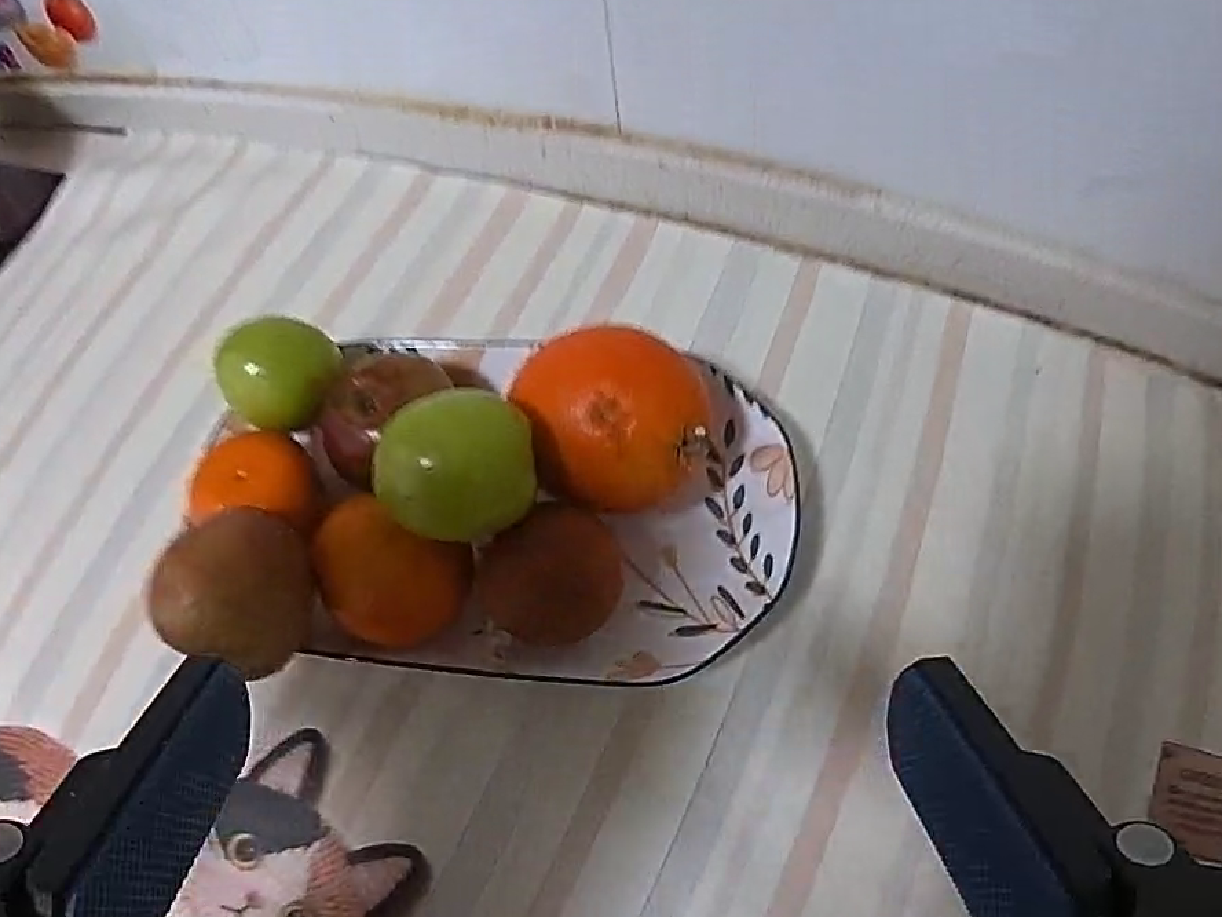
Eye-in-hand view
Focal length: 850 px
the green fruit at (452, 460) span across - 5.8cm
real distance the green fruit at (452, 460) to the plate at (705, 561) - 12.2cm
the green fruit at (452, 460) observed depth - 29.7cm
